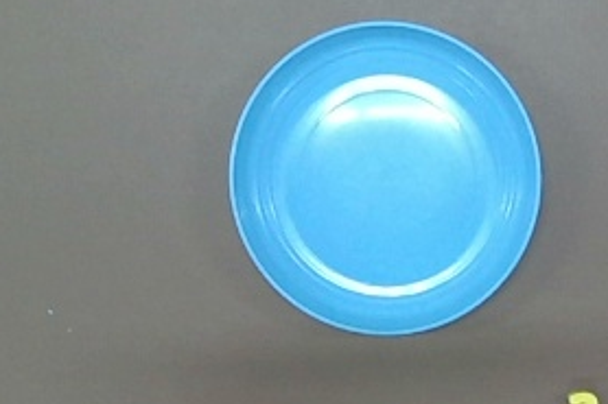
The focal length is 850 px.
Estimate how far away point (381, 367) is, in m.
0.584
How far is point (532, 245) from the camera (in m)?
0.569
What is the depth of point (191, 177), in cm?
56.3
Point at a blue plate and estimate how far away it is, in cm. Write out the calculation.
Location: (386, 156)
Opposite edges: (384, 22), (384, 333)
Size in pixels = 333 − 22 = 311 px
Physical size ≈ 19.7 cm
Distance from the camera = focal length × physical size / size in pixels = 850 × 19.7 / 311 = 53.8 cm
